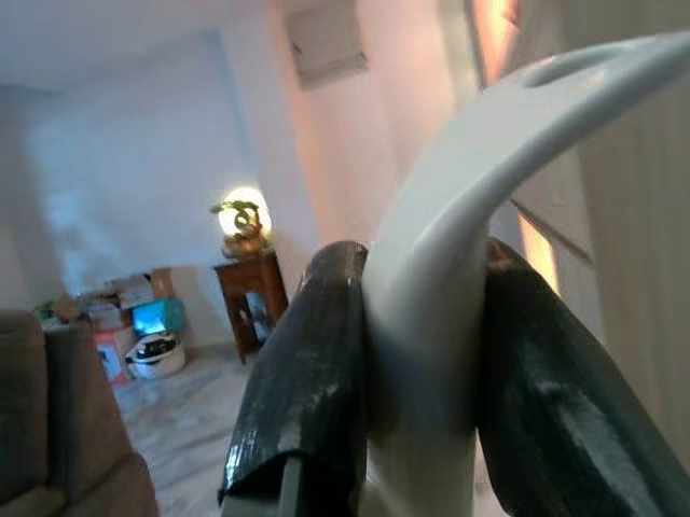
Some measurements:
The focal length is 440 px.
From this vantage point, how far off is point x=43, y=497? Answer in cm. No need to be exact. Tell me briefly.
Close to 90 cm.

am i right that point x=573, y=250 is further from camera than point x=414, y=493
(yes/no)
Yes.

What's the camera depth reading for point x=440, y=388? Answer in cm. No need to be exact. Tell me briefly.
Looks like 7 cm.

I'd like the distance from the camera to point x=422, y=385. Answer in cm. No need to be exact. Tell me briefly.
Approximately 7 cm.

how far point x=440, y=388 from point x=398, y=271
Answer in cm. No need to be exact. Tell me briefly.
Around 2 cm, point to point.

What is the distance between point x=43, y=497 and point x=414, y=493, measured point to point? Answer in cm. No need to be exact. Tell me briefly.
Just about 113 cm.

i need the depth for point x=411, y=489
Answer in cm. No need to be exact. Tell me briefly.
It's 8 cm away.

